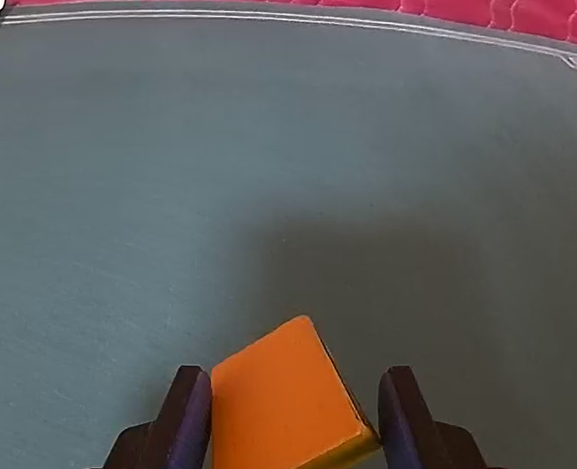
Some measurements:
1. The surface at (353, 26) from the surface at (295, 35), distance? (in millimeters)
62 millimeters
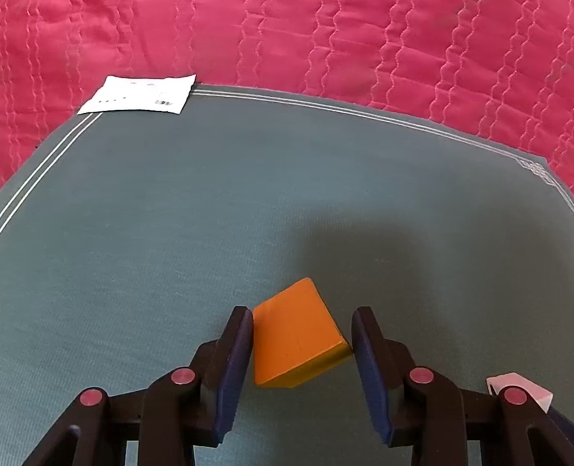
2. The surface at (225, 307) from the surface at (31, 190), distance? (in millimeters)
224 millimeters
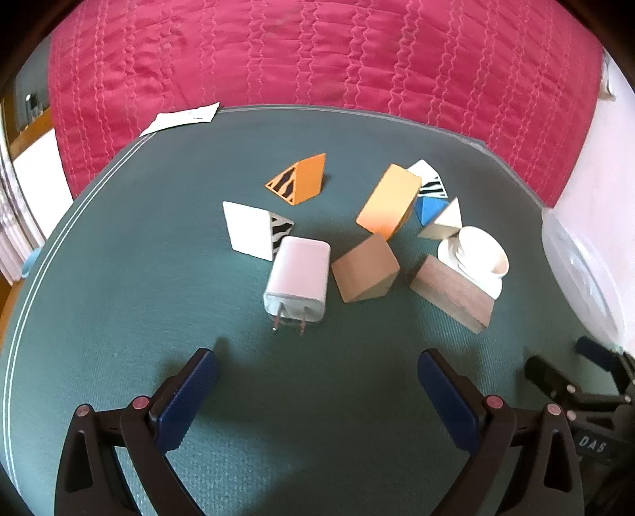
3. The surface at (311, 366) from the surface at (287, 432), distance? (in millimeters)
36 millimeters
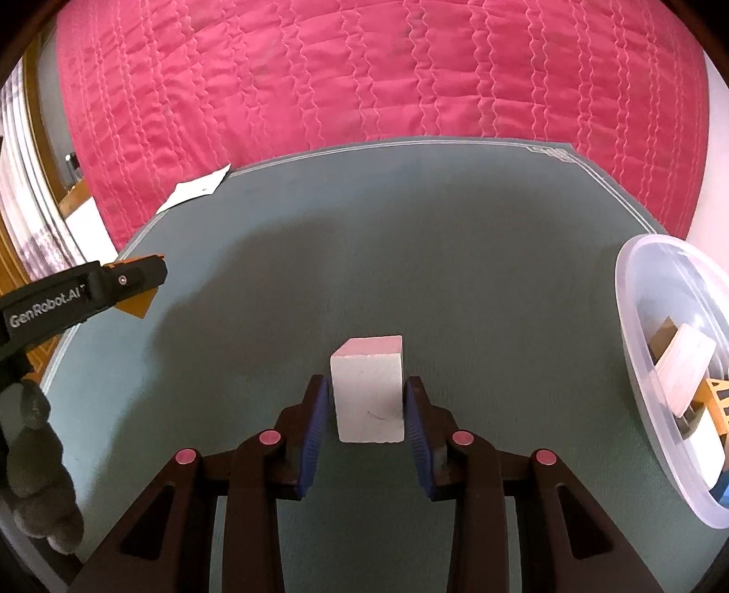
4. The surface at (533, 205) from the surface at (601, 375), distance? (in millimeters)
184 millimeters
